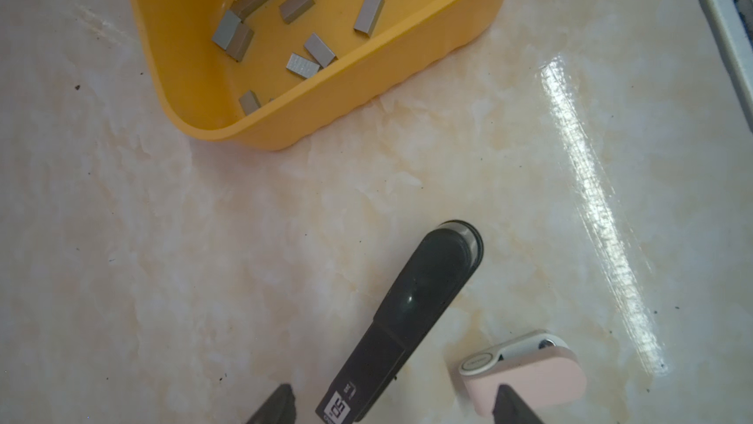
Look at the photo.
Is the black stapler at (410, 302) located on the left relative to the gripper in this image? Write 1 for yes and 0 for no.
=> 0
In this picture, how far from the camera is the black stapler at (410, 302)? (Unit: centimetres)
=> 15.7 centimeters
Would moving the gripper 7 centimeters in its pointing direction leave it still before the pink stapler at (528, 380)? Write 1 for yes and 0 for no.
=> 0
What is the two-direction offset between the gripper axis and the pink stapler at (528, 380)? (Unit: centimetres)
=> 7.4 centimeters to the right / 4.8 centimeters down
